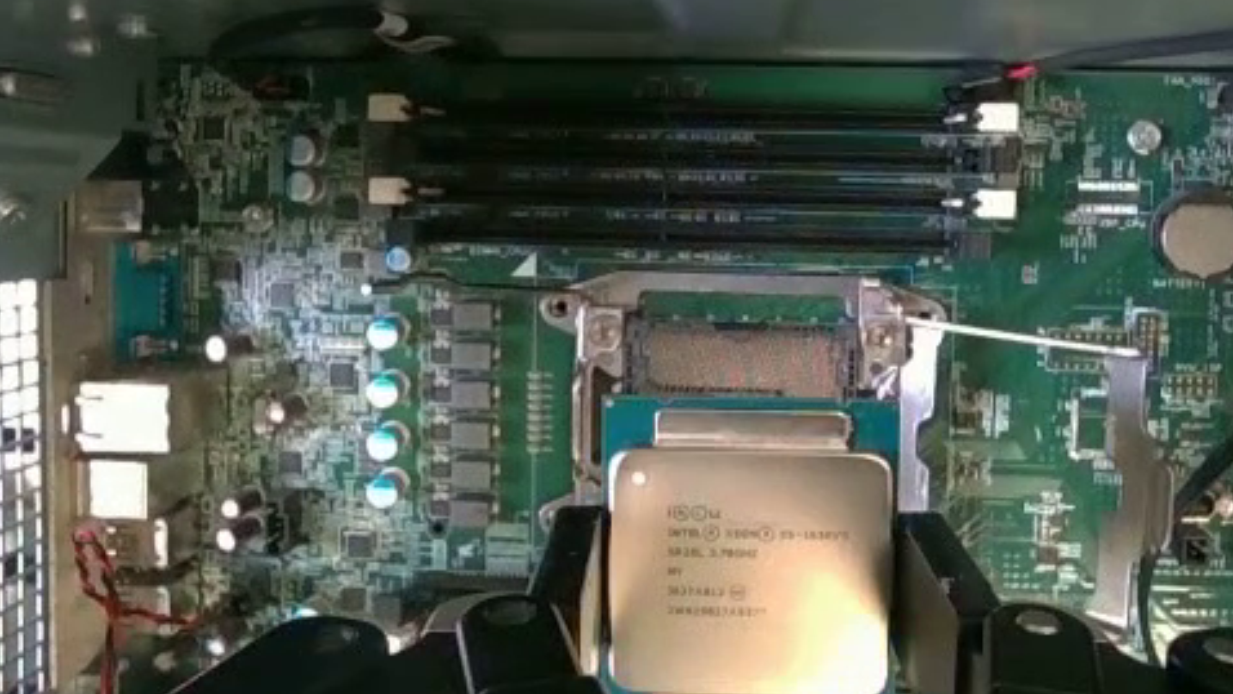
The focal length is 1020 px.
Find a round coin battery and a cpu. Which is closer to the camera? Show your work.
Round coin battery: at (1200, 233), depth ≈ 25.0 cm
Cpu: at (744, 579), depth ≈ 14.2 cm
Depths: 14.2 < 25.0
Answer: cpu
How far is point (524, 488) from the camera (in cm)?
27.1
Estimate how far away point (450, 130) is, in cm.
26.4
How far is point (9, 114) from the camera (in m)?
0.19
